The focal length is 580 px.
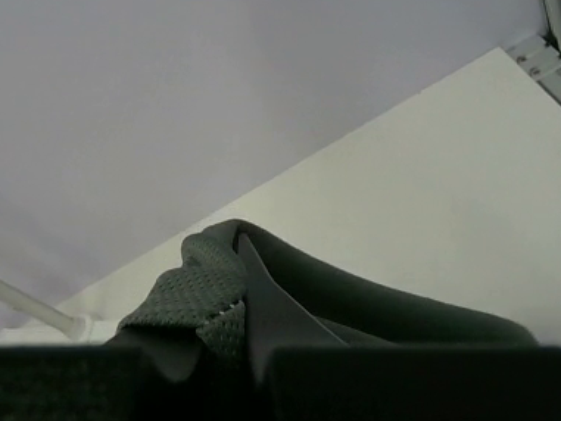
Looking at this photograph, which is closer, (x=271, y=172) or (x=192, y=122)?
(x=192, y=122)

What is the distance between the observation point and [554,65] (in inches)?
28.89

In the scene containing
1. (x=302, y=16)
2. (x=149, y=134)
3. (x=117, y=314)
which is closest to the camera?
(x=117, y=314)

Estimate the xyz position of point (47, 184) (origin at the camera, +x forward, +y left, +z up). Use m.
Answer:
(0.744, 0.310, 0.034)

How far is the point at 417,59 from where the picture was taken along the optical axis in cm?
75.3

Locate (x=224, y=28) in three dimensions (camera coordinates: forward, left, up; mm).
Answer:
(648, 65, 209)

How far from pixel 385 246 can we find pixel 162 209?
32.6cm

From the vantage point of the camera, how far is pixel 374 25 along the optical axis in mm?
699

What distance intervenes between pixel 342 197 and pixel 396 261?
0.125 meters

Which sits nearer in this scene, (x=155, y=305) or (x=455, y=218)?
(x=155, y=305)

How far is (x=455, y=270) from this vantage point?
2.099ft

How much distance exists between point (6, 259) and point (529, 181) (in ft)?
2.309

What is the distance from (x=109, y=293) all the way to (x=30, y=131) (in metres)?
0.301

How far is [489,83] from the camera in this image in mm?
747

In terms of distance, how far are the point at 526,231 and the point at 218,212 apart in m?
0.418

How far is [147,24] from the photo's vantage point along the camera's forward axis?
2.030 feet

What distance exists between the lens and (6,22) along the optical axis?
1.887 feet

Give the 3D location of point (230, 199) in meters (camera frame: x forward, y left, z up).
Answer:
(0.850, 0.075, 0.017)

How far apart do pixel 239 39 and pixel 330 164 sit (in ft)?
0.744

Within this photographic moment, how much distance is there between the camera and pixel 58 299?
3.003ft

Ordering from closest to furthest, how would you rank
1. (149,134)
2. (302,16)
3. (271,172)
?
(302,16), (149,134), (271,172)

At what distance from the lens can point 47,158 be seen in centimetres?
71.3

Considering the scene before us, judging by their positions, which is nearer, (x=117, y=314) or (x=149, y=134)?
(x=117, y=314)
